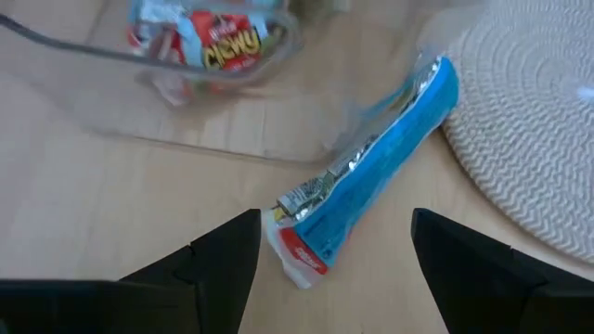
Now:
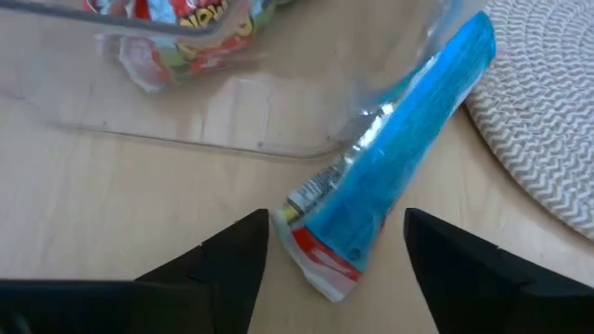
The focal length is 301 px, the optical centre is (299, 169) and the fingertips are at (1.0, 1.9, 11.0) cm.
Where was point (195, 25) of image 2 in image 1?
[216, 52]
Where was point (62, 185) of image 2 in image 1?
[102, 181]
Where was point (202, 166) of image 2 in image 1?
[216, 169]
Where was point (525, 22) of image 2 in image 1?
[492, 55]
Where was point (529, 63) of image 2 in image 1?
[493, 89]
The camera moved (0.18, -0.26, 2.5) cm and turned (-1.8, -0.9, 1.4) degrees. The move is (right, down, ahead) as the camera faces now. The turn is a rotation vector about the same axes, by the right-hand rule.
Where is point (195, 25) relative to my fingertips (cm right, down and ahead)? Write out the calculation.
Match in image 1: (216, 52)
Lens distortion: small
Without the rotation = (216, 52) rotated by (1.8, 0.9, -1.4) degrees = (217, 44)
Shift in x = 217 - 195 = 22 px
Pixels from centre = 217 - 299 = -82 px
Depth = (focal length × move right - pixels from centre × move ahead) / shift = (301 × 0.18 - (-82) × 2.5) / 22 = (54.18 - (-205)) / 22 = 259.18 / 22 = 11.8 cm
Right of the camera = (x - centre x) × depth / focal length = (195 - 299) × 11.8 / 301 = -4.1 cm
Down from the camera = (y - centre y) × depth / focal length = (25 - 169) × 11.8 / 301 = -5.6 cm
From the fingertips = (right, down, depth) - fingertips = (-4.1, -5.6, 11.8) - (1.0, 1.9, 11.0) = (-5.1, -7.5, 0.8) cm
Between the fingers? no
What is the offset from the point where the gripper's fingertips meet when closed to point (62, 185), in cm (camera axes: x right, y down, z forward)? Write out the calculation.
Match in image 1: (102, 181)
Lens distortion: small
Without the rotation = (102, 181) rotated by (1.8, 0.9, -1.4) degrees = (109, 176)
Shift in x = 109 - 62 = 47 px
Pixels from centre = 109 - 299 = -190 px
Depth = (focal length × move right - pixels from centre × move ahead) / shift = (301 × 0.18 - (-190) × 2.5) / 47 = (54.18 - (-475)) / 47 = 529.18 / 47 = 11.3 cm
Right of the camera = (x - centre x) × depth / focal length = (62 - 299) × 11.3 / 301 = -8.9 cm
Down from the camera = (y - centre y) × depth / focal length = (185 - 169) × 11.3 / 301 = 0.6 cm
From the fingertips = (right, down, depth) - fingertips = (-8.9, 0.6, 11.3) - (1.0, 1.9, 11.0) = (-9.9, -1.3, 0.3) cm
Between the fingers? no
